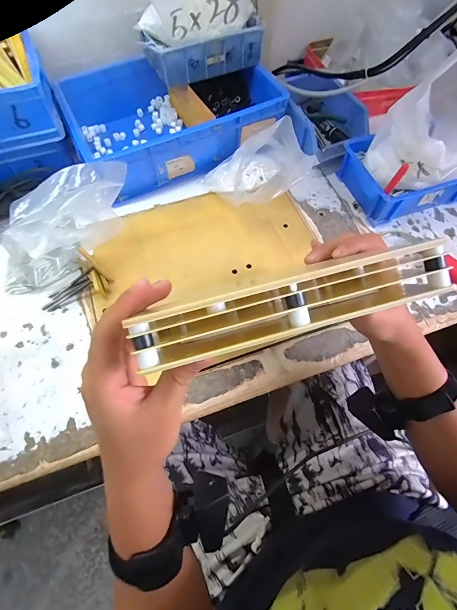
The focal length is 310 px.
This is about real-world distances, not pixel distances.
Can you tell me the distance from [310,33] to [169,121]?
356 millimetres

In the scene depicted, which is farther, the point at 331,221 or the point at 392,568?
the point at 331,221

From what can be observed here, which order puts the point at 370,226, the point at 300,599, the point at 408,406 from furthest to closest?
the point at 370,226 > the point at 408,406 > the point at 300,599

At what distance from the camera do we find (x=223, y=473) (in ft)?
1.640

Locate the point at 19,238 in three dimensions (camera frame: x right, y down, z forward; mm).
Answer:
(-254, -81, 381)

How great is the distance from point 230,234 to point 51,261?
0.292 metres

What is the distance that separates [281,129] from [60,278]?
1.353ft

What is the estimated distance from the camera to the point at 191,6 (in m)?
0.469

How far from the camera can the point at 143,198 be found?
0.576 meters

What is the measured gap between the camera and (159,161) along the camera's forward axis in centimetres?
53.3

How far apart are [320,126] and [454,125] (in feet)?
0.736

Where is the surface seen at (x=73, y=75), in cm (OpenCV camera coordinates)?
(-28.3, -41.8, 57.5)

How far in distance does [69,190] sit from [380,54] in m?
0.634

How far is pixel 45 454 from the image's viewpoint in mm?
382

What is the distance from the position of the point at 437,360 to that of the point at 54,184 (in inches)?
18.90

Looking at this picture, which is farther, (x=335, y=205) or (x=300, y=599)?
(x=335, y=205)

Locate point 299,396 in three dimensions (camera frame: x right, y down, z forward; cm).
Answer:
(13.2, 17.1, 58.5)

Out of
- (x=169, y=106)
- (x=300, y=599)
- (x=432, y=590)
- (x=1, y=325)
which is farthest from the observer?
(x=169, y=106)

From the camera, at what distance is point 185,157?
554 millimetres

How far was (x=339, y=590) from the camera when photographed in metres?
0.274

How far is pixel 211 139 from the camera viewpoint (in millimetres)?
540

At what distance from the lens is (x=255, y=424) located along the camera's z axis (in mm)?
1010

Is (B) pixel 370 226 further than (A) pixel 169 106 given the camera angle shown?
No
